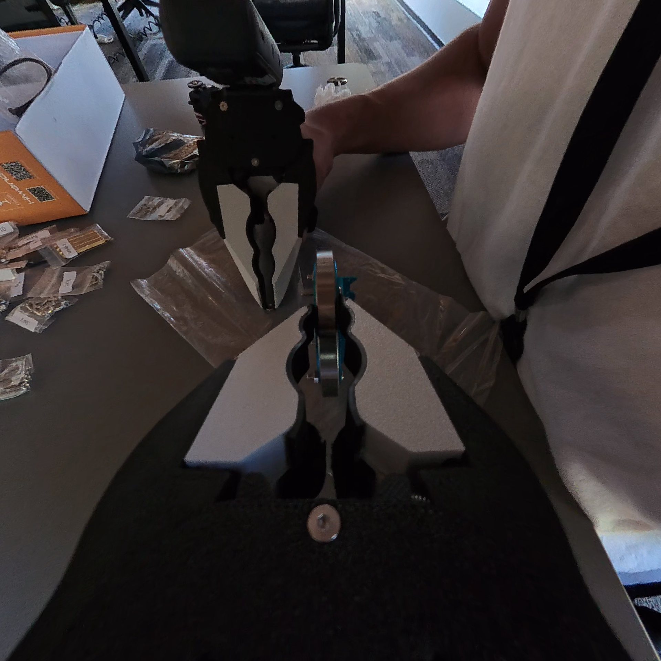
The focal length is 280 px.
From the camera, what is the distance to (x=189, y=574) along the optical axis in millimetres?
44

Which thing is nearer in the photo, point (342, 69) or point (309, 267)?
point (309, 267)

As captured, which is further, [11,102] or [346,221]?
[11,102]

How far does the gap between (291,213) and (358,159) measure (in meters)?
0.209

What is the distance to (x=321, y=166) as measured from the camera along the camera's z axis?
263 millimetres

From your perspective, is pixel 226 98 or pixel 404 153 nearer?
pixel 226 98

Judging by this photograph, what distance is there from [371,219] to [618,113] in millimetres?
202

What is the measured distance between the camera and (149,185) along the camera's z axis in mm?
350

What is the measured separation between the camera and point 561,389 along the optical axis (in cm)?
18.4

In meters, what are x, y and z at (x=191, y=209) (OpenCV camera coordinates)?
(-0.162, -0.142, 0.324)

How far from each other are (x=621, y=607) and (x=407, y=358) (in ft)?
0.646

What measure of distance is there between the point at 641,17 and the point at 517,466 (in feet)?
0.604

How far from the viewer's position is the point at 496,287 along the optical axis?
228 mm

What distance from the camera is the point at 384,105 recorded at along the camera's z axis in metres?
0.296

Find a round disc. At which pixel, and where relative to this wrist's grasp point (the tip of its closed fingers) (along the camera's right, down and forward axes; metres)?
[324,272], offset (-0.003, -0.015, -0.013)

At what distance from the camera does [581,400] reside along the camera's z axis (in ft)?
0.563

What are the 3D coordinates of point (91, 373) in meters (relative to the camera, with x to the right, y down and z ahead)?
(-0.193, 0.035, 0.224)

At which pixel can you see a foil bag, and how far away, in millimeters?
[166,150], 353 millimeters

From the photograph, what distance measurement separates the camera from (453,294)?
0.254 meters
